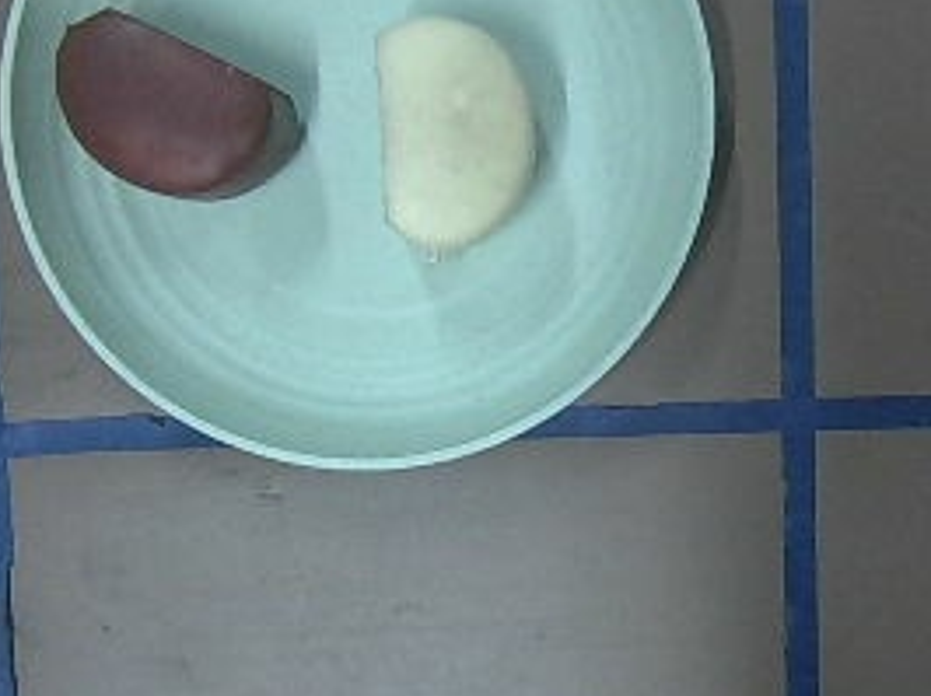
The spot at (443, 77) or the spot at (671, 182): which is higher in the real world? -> the spot at (443, 77)
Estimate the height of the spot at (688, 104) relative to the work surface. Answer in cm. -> about 1.9 centimeters
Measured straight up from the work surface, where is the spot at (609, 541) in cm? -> about 0.0 centimeters
